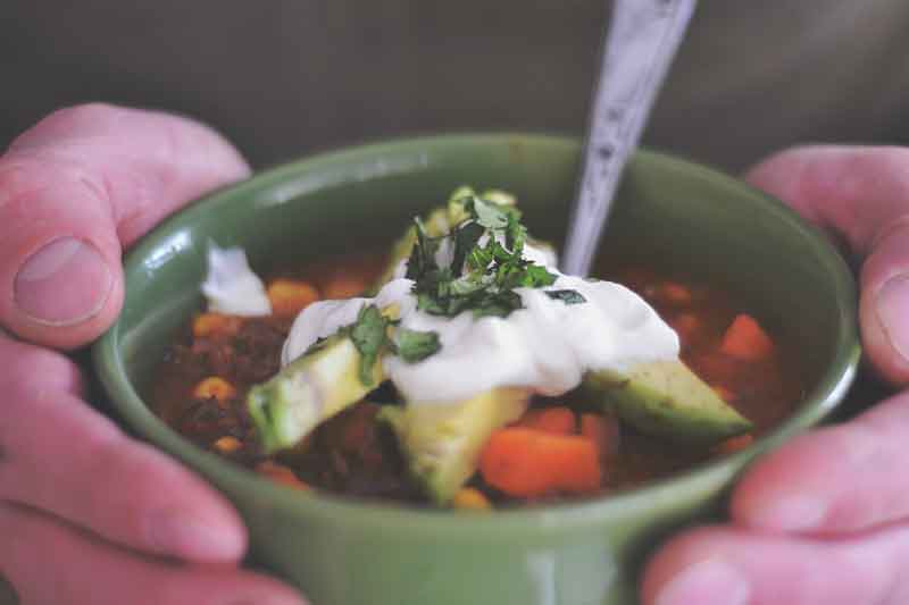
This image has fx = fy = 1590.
(1) What is the distance between the bowl rim at (444, 518) and the diced carrot at (540, 462), measured point to point in cm?
Solution: about 3.5 centimetres
(2) i need the depth for the white sour cream swirl at (507, 342)
[cm]
Solution: about 27.1 centimetres
(3) In this picture, how far from the camera is the diced carrot at (540, 462) in cm?
Solution: about 25.9 centimetres
(4) Answer this for the image: the avocado slice at (667, 403) closer to the camera than the bowl rim at (444, 518)?
Solution: nope
(5) Which is farther out, point (488, 376) or point (153, 322)?
Solution: point (153, 322)
(6) Estimate the distance from the camera to point (340, 253). [cm]
Solution: about 36.1 centimetres
